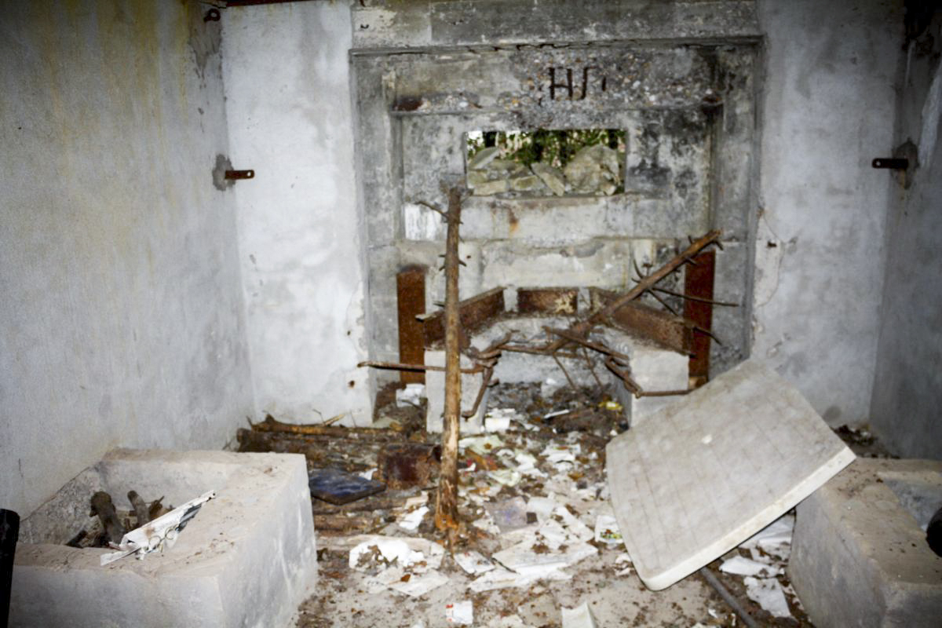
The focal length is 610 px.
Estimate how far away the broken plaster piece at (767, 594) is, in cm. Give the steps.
Endpoints: (744, 578), (791, 616)
Actual size ~ 32.7 cm
Size in the image = sqrt((791 - 744)**2 + (616 - 578)**2) = 60 px
Distance from the camera = focal length * actual size / size in the image = 610 * 32.7 / 60 = 332.4 cm
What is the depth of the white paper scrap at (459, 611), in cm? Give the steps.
Endpoints: (445, 613), (473, 613)
Actual size ~ 15.2 cm
Size in the image = 473 - 445 = 28 px
Distance from the camera = focal length * actual size / size in the image = 610 * 15.2 / 28 = 331.1 cm
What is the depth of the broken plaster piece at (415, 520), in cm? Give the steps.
Endpoints: (424, 505), (409, 532)
Actual size ~ 20.4 cm
Size in the image = sqrt((424 - 409)**2 + (532 - 505)**2) = 31 px
Distance from the camera = focal length * actual size / size in the image = 610 * 20.4 / 31 = 401.4 cm
